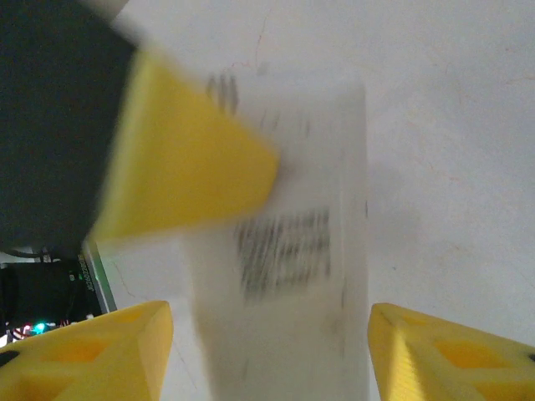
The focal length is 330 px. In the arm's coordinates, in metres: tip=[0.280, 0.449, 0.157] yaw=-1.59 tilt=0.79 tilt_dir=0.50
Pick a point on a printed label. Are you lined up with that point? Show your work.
Printed label: pixel (282, 250)
Going straight down, the gripper lands at: (270, 317)
Gap right in the picture ≈ 0.005 m
Gap up in the picture ≈ 0.019 m
Picture right, in the arm's axes = (cos(yaw), sin(yaw)) = (cos(-1.59), sin(-1.59)) = (-0.019, -1.000)
Picture up, in the arm's axes = (-sin(yaw), cos(yaw)) = (1.000, -0.019)
Move = gap right · picture right + gap up · picture up = 0.005 · (-0.019, -1.000) + 0.019 · (1.000, -0.019) = (0.019, -0.005) m
New position = tip + move = (0.280, 0.449) + (0.019, -0.005) = (0.299, 0.444) m
Distance to move = √(0.019² + (-0.005)²) = 0.01965 m
Lined up (within 0.02 m)? 0.01965 < 0.02, so yes
